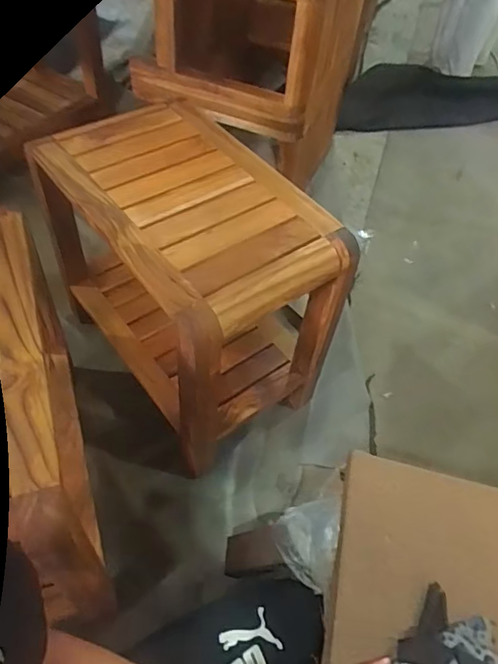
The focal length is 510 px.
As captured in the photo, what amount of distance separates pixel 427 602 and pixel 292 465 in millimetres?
476

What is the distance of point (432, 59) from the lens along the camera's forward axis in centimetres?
213.5

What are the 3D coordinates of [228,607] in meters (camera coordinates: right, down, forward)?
(-0.026, 0.348, 0.651)

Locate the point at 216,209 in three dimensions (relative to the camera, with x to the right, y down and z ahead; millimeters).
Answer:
(-50, -188, 787)

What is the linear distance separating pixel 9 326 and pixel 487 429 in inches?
36.54

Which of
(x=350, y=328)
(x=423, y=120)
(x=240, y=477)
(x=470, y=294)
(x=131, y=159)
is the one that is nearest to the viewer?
(x=131, y=159)

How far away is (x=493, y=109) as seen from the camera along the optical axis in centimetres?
200.5

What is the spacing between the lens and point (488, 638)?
0.545 meters

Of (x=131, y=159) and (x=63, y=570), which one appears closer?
(x=63, y=570)

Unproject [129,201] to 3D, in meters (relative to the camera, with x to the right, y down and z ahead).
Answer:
(-0.185, -0.202, 0.795)

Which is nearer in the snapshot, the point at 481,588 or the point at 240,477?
the point at 481,588

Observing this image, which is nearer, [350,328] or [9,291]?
[9,291]

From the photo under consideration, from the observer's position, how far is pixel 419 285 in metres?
1.410

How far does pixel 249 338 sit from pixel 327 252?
14.31 inches

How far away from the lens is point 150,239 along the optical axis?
762mm

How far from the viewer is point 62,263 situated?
3.712 ft

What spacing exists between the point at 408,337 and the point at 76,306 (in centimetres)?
81.7

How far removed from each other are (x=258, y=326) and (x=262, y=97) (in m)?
0.612

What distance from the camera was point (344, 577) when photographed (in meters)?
0.570

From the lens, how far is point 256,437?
1.053 meters

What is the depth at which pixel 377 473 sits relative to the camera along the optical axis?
2.099ft

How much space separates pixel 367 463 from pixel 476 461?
20.29 inches

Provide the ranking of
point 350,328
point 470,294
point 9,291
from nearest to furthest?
point 9,291, point 350,328, point 470,294
